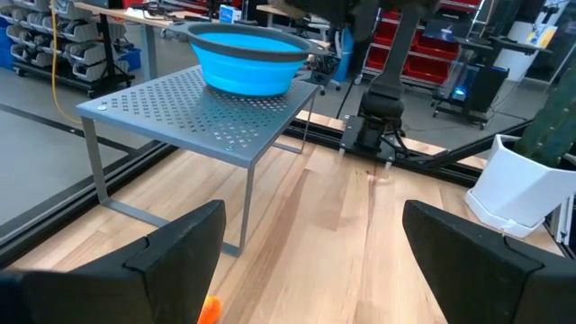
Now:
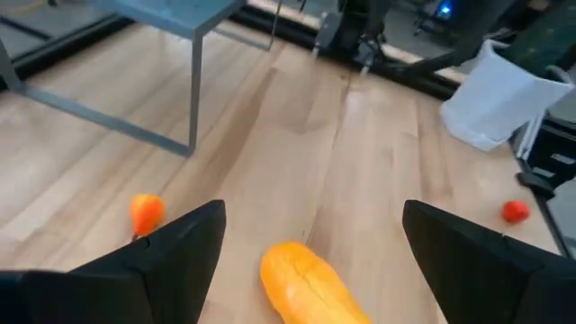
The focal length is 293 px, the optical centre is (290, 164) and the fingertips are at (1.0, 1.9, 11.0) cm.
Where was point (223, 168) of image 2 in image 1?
[268, 267]
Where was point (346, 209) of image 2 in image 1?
[384, 301]
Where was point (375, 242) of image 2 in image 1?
out of view
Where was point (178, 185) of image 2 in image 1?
[230, 285]
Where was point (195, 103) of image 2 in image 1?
[247, 212]
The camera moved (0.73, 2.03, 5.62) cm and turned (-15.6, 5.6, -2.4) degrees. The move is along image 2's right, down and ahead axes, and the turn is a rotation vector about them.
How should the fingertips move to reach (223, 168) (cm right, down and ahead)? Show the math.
In image 1: (268, 267)
Lens distortion: small
Corrected for the turn = (268, 267) rotated by (15.6, -5.6, 2.4) degrees = (238, 182)
Shift in x = 238 - 223 = 15 px
Pixels from centre = 238 - 290 = -52 px
Depth = (focal length · move right - pixels from centre · move ahead) / shift = (293 · 0.73 - (-52) · 5.62) / 15 = (213.89 - (-292.24)) / 15 = 506.13 / 15 = 33.7 cm
Right of the camera = (x - centre x) · depth / focal length = (223 - 290) · 33.7 / 293 = -7.7 cm
Down from the camera = (y - centre y) · depth / focal length = (168 - 164) · 33.7 / 293 = 0.5 cm
Offset = (right, down, depth) - fingertips = (-7.7, 0.5, 33.7) - (1.0, 1.9, 11.0) = (-8.7, -1.4, 22.7) cm
If I closed now, would that point be between the fingertips? no
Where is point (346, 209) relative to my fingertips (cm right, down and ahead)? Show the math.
In image 1: (384, 301)
Lens distortion: small
Corrected for the turn = (384, 301) rotated by (15.6, -5.6, 2.4) degrees = (343, 214)
Shift in y = 214 - 209 = 5 px, too small to triangulate
Estimated depth ≈ 34.4 cm
Right of the camera ≈ 6.7 cm
Down from the camera ≈ 5.2 cm
Offset = (right, down, depth) - fingertips = (6.7, 5.2, 34.4) - (1.0, 1.9, 11.0) = (5.7, 3.3, 23.4) cm
If I closed now, would that point be between the fingertips? no
